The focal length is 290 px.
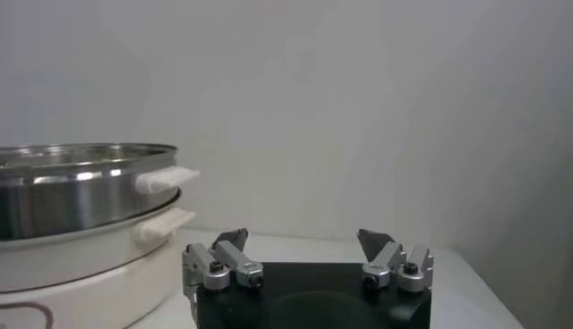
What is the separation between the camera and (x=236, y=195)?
2.221ft

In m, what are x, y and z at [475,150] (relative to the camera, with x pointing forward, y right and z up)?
(0.560, 0.358, 0.029)

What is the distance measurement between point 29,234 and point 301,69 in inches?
19.90

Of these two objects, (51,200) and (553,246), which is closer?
(51,200)

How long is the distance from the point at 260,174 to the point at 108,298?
0.374 meters

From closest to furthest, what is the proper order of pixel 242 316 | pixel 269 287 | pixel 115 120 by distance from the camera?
1. pixel 242 316
2. pixel 269 287
3. pixel 115 120

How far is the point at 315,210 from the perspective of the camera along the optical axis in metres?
0.643

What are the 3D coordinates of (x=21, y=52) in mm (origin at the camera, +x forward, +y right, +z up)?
(743, -683, 289)

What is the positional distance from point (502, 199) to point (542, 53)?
0.272 meters

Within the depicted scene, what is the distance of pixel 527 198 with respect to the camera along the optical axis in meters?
0.557

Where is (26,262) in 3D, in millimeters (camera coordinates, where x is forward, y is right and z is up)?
(294, -266, -98)

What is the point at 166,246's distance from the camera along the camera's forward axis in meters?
0.428

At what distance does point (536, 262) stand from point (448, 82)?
396mm

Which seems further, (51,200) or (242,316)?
(51,200)

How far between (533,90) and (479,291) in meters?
0.368

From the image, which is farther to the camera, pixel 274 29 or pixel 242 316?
pixel 274 29

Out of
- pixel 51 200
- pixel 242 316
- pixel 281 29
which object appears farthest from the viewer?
pixel 281 29

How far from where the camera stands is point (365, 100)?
587 mm

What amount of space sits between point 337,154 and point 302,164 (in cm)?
8.1

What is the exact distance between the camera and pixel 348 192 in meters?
0.622

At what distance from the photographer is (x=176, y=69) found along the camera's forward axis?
674 millimetres

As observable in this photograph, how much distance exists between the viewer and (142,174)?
1.183 ft

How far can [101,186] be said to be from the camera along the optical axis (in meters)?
0.323
